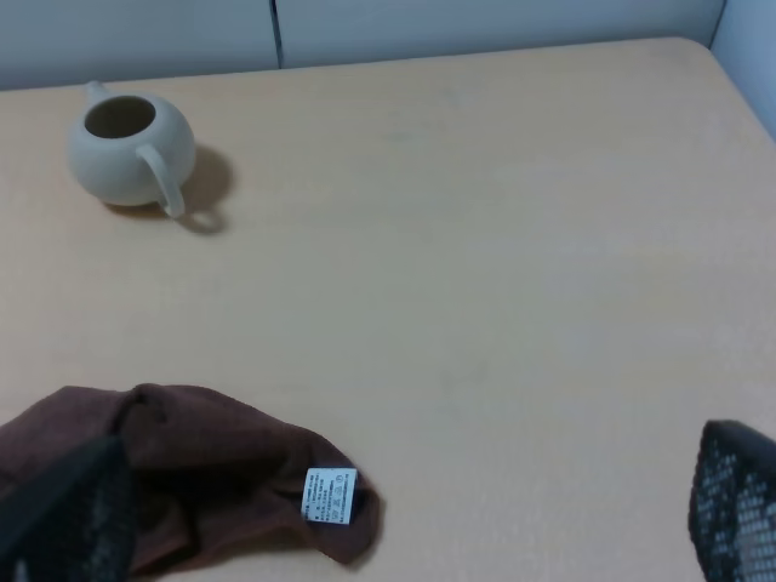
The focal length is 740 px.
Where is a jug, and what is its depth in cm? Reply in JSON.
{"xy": [127, 146], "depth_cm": 49.6}
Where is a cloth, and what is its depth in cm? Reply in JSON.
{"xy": [200, 474], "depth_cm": 37.1}
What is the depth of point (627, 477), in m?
0.402
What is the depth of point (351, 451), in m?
0.413
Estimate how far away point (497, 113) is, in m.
0.611
